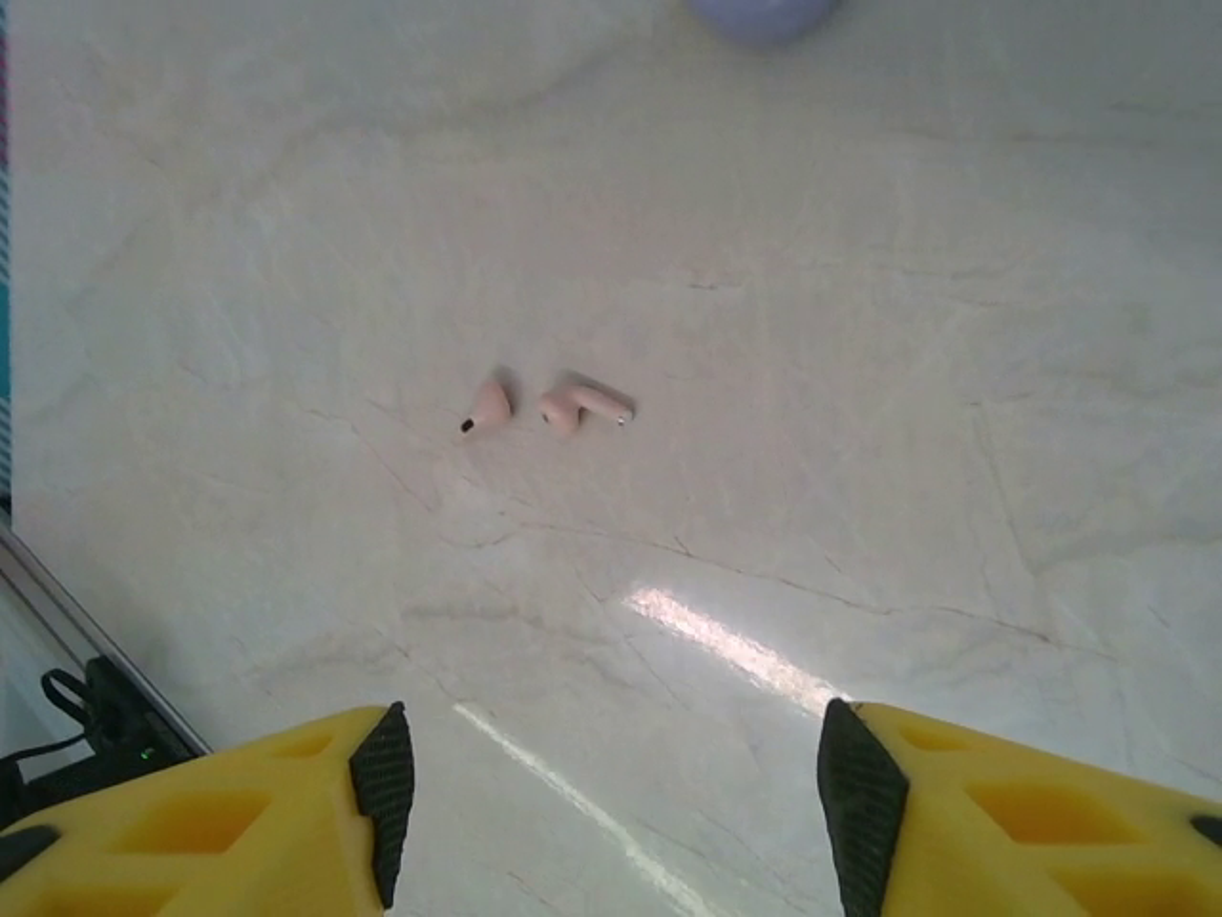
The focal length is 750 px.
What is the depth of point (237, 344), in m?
0.358
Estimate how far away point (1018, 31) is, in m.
0.165
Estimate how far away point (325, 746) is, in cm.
7.8
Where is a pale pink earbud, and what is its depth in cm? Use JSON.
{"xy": [562, 405], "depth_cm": 23.9}
